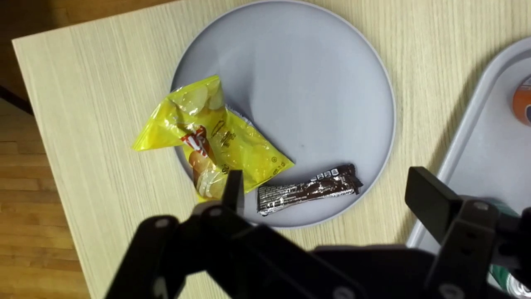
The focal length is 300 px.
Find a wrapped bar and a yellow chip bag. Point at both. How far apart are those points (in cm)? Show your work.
Wrapped bar: pixel (309, 188), depth ≈ 36.7 cm
Yellow chip bag: pixel (220, 141), depth ≈ 34.1 cm
Gap across the image ≈ 11.8 cm
Depth gap = 36.7 − 34.1 = 2.6 cm
Distance = √(gap across the image² + depth gap²) = √(11.8² + 2.6²) = 12.1 cm
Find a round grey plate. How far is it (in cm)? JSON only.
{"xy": [307, 95], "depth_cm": 35.1}
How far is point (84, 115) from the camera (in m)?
0.43
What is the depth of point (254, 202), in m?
0.39
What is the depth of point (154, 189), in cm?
42.4
